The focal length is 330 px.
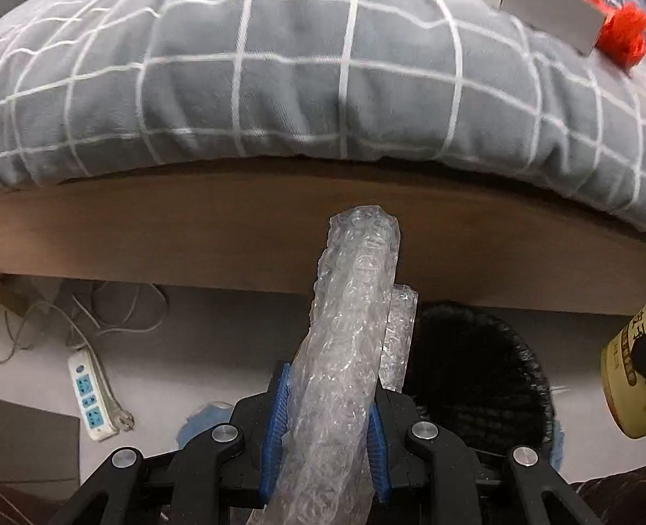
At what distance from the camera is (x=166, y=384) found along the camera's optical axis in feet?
1.674

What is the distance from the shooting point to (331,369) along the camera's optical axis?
94 mm

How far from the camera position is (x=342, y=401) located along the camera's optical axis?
87 millimetres

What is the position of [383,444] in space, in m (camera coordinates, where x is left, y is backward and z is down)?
(-0.015, -0.073, 0.045)

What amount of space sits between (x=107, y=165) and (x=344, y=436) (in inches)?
6.96

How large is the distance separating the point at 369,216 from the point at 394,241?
15 mm

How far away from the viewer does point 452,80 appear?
12.2 cm

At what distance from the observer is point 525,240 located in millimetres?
228

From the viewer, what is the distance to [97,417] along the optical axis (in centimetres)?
44.1

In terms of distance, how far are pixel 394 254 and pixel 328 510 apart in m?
0.098

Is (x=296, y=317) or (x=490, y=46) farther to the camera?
(x=296, y=317)

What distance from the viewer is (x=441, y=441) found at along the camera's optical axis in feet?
0.225

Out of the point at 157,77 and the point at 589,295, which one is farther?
the point at 589,295

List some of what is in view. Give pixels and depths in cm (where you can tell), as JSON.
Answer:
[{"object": "black-lined trash bin", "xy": [478, 370], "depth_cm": 36.8}, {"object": "clear bubble-wrap roll", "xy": [348, 397]}]

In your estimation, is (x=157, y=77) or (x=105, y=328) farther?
(x=105, y=328)

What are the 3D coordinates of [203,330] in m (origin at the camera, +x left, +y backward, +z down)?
(0.215, -0.563, 0.120)

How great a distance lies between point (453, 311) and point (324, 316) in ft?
0.853

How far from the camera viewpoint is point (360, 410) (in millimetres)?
86
